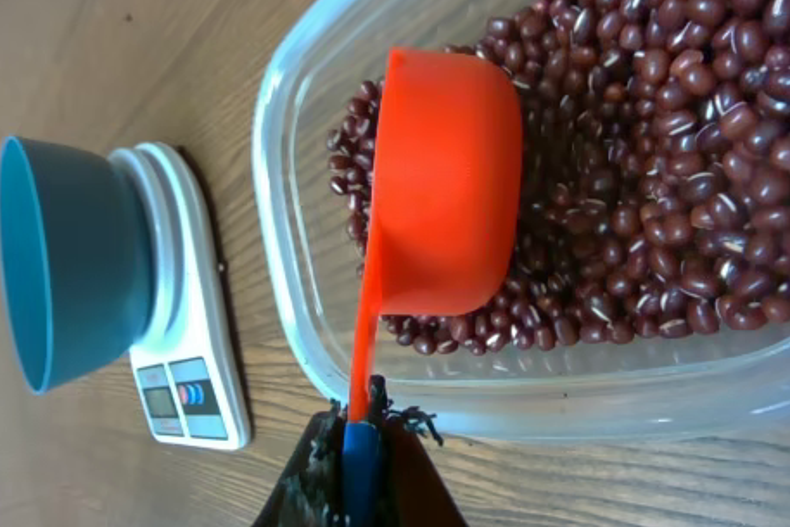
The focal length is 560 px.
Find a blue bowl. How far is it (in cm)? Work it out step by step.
Location: (73, 225)
Edges: (64, 147), (86, 372)
Apparent size = √((86 − 64)² + (372 − 147)²) = 226 px
Physical size ≈ 13.7 cm
Depth = focal length × physical size / apparent size = 560 × 13.7 / 226 = 33.9 cm
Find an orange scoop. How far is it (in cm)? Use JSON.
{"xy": [445, 197], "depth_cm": 11.1}
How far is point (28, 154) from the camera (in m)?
0.318
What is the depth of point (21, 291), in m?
0.423
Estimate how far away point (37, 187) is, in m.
0.305
